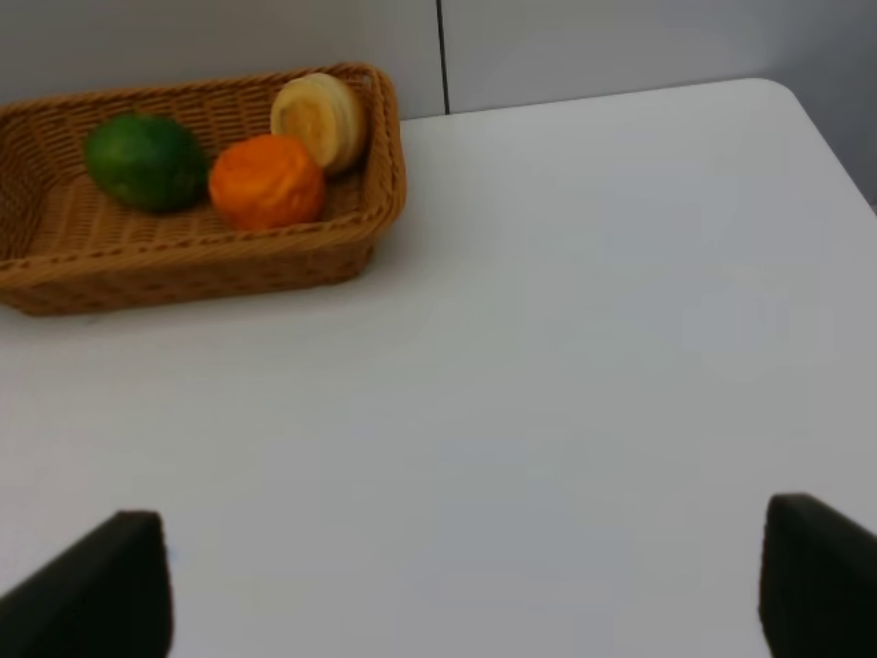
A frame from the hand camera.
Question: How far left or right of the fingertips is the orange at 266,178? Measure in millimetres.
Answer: Left by 111 mm.

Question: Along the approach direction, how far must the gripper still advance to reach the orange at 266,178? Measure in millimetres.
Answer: 428 mm.

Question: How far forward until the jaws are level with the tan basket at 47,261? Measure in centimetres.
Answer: 36.3 cm.

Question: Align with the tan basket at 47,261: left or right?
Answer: Left.

